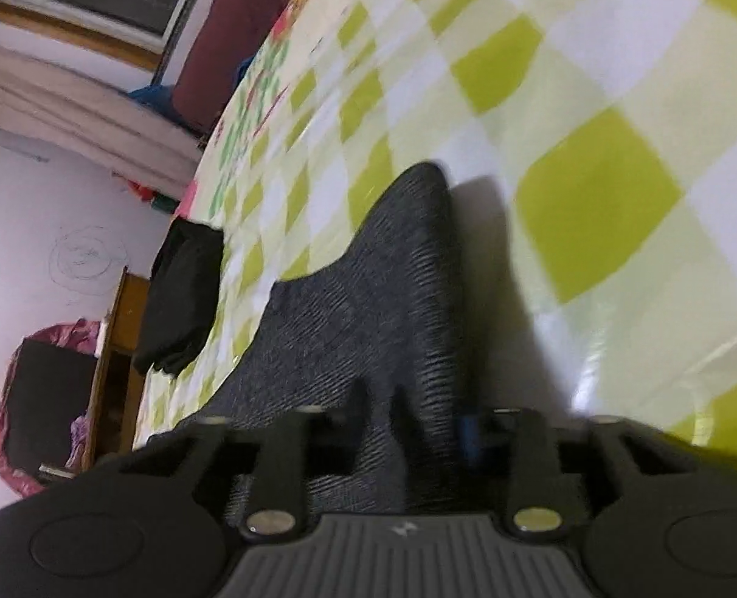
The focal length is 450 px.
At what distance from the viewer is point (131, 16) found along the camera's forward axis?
6.962 ft

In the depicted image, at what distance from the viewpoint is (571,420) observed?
0.119m

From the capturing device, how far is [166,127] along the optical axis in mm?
2236

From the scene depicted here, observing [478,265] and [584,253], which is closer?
[584,253]

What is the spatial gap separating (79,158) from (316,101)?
8.890ft

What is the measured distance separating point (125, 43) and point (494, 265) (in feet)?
9.257

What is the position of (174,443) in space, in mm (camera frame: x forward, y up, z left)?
(80, -28, 38)

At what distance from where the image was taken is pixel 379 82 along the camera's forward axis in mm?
330

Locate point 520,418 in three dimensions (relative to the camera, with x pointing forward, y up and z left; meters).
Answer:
(0.090, -0.026, -0.032)

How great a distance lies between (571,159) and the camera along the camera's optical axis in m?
0.149

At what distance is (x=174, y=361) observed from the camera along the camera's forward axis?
0.630m

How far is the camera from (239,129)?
912 mm

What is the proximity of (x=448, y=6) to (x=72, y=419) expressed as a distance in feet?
6.591

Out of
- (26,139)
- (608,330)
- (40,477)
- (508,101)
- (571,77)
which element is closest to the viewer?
(608,330)

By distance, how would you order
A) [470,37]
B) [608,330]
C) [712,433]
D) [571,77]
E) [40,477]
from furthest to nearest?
[40,477], [470,37], [571,77], [608,330], [712,433]

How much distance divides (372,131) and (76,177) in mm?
2794

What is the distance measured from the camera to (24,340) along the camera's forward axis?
170.2 cm

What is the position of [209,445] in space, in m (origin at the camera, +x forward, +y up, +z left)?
(0.080, -0.028, 0.031)

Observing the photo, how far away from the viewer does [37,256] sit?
197.1 cm

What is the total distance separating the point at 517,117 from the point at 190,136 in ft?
8.238

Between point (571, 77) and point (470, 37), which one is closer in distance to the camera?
point (571, 77)

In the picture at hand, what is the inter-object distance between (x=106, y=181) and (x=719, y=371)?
3.042 meters

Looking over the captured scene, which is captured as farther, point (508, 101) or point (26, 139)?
point (26, 139)
